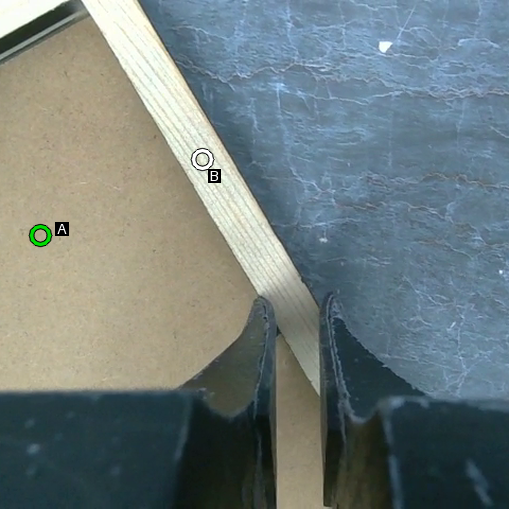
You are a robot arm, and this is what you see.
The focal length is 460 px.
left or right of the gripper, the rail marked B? left
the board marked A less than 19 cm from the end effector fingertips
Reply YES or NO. YES
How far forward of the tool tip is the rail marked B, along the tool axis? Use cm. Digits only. 3.2
